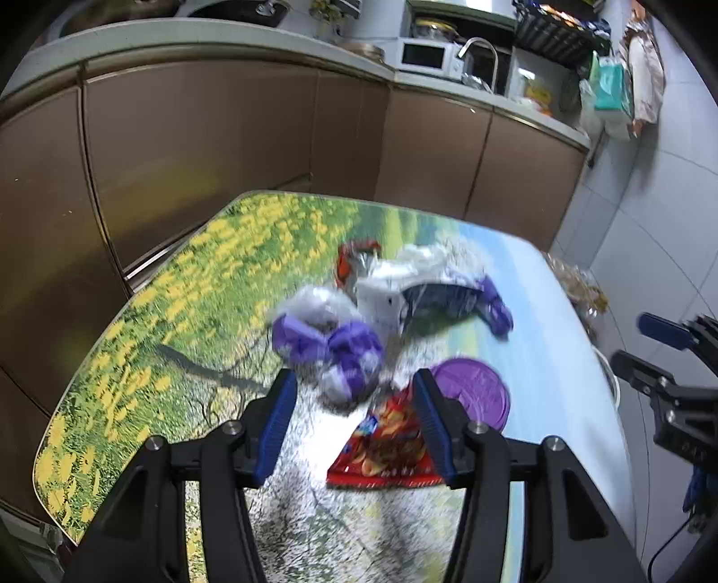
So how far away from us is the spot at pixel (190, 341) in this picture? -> 22.3 cm from the camera.
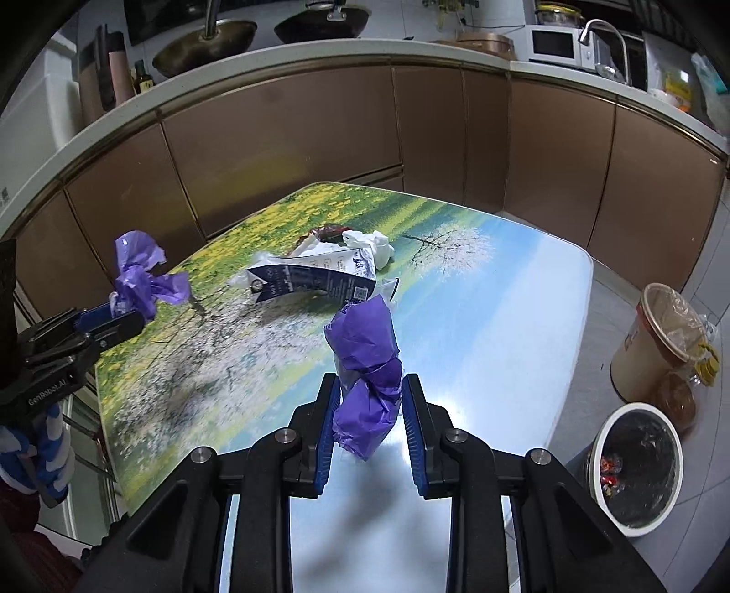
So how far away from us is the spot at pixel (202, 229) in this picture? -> 54.0 cm from the camera.
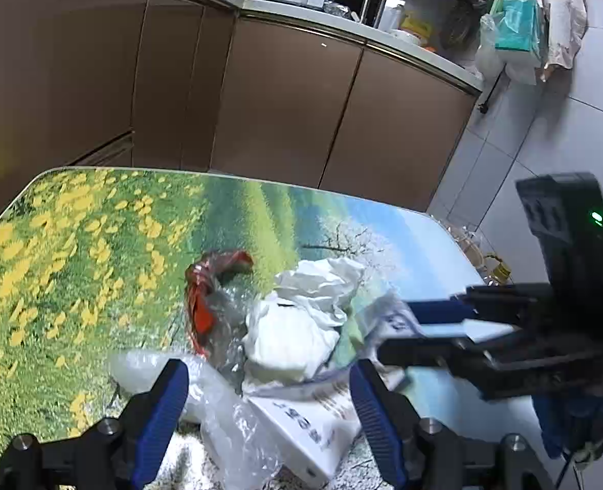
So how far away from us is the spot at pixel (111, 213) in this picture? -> 27.3 cm from the camera.
